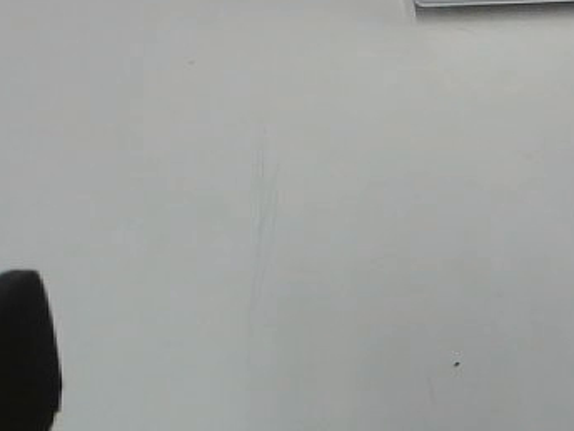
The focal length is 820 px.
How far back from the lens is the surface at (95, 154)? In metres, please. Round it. Somewhere near 0.47 m.
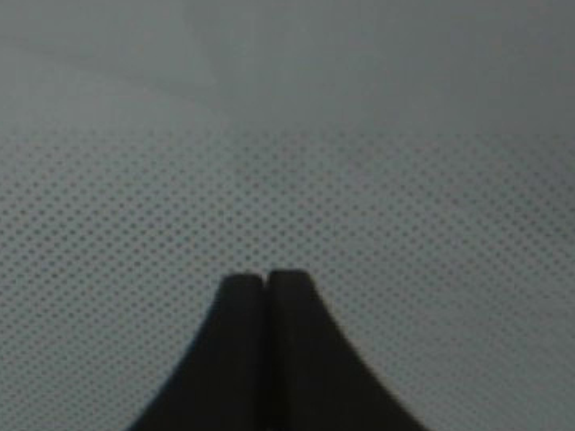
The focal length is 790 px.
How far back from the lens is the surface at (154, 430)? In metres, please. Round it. Somewhere near 0.08 m.
